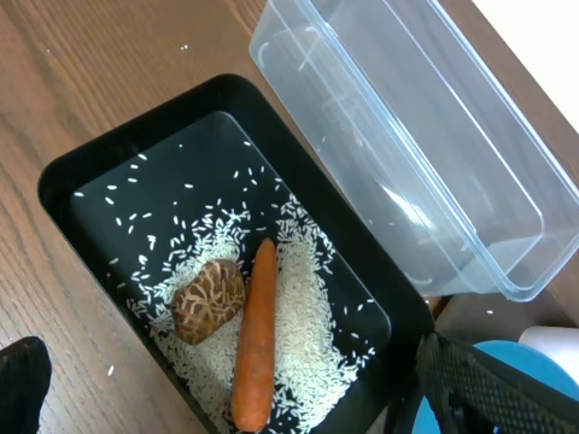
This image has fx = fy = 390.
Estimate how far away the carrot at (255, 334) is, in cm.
28.4
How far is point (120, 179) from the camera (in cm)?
30.4
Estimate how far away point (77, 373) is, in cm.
26.0
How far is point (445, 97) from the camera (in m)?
0.364
